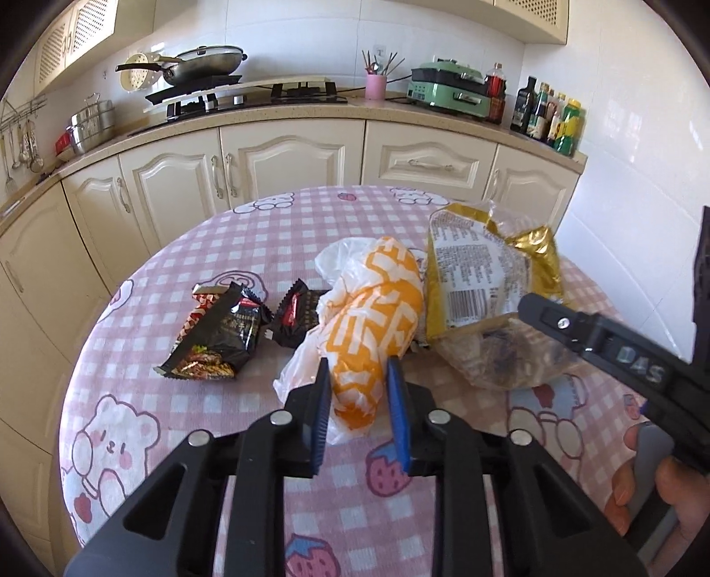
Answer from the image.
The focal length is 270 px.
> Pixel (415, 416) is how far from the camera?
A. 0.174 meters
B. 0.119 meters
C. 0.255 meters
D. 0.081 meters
D
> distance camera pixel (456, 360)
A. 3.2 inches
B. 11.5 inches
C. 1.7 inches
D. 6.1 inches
D
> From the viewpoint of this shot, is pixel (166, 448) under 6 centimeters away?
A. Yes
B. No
B
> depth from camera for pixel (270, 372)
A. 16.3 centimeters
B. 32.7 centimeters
A
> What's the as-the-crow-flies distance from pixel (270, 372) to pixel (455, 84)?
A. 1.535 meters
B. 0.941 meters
B
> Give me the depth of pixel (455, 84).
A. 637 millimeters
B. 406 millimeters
A
